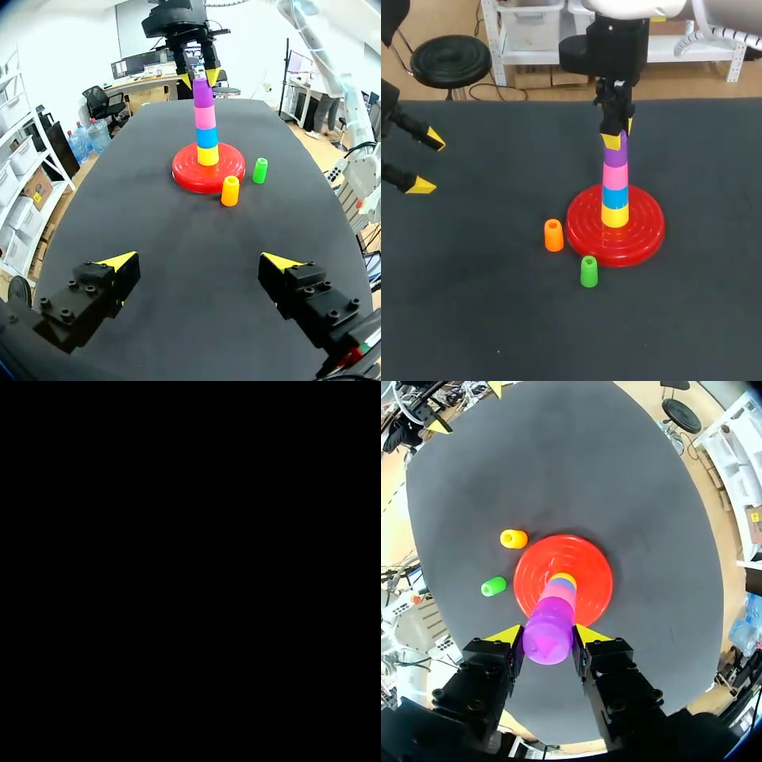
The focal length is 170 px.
### Depth estimate for the spot at (524, 532), please. Give it in millimetres. Just the number.
284

### How far is the spot at (550, 709) to the spot at (484, 466), in millimetres? Just the number.
620

### Estimate depth: the spot at (550, 709). Give it in millimetres. Just the number.
338

### Give me the range from the camera to the spot at (671, 468). Give it in millimetres. Just the number.
251

### What is the depth value of the spot at (526, 565), in millimetres? Just the number.
268

### Along the viewing direction, how far away is the spot at (455, 464), in millimetres? Just the number.
267

### how far the spot at (526, 565) from the spot at (524, 532)
Give it in millimetres. Just the number.
63

### In this picture, how far from the camera is the spot at (642, 574), in millimetres? Just the number.
286

